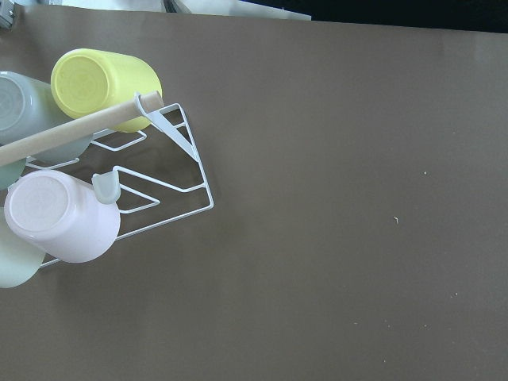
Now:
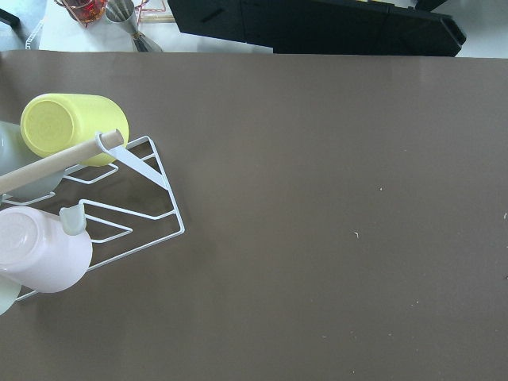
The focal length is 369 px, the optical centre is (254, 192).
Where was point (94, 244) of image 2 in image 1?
[121, 214]
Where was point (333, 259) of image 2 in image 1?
[370, 244]
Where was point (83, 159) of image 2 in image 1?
[120, 121]
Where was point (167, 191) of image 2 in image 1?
[197, 163]
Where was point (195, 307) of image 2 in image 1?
[222, 285]
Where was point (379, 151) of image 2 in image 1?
[425, 131]
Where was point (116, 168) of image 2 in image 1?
[144, 136]
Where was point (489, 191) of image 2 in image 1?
out of view
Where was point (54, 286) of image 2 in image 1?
[80, 255]
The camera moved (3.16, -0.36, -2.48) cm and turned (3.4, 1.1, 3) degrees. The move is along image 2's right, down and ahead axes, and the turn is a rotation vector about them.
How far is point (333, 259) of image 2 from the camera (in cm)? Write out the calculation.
Same point in image 1: (370, 244)
Lens distortion: small
Without the rotation = (370, 244) rotated by (-3.4, -1.1, -3) degrees = (366, 260)
Shift in x = 366 - 333 = 33 px
Pixels from centre = 366 - 254 = 112 px
Depth = (focal length * move right - pixels from centre * move ahead) / shift = (369 * 3.16 - 112 * (-2.48)) / 33 = (1166.04 - (-277.76)) / 33 = 1443.8 / 33 = 43.8 cm
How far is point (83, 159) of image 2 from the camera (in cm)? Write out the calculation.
Same point in image 1: (120, 121)
Lens distortion: small
Without the rotation = (120, 121) rotated by (-3.4, -1.1, -3) degrees = (110, 150)
Shift in x = 110 - 83 = 27 px
Pixels from centre = 110 - 254 = -144 px
Depth = (focal length * move right - pixels from centre * move ahead) / shift = (369 * 3.16 - (-144) * (-2.48)) / 27 = (1166.04 - 357.12) / 27 = 808.92 / 27 = 30.0 cm
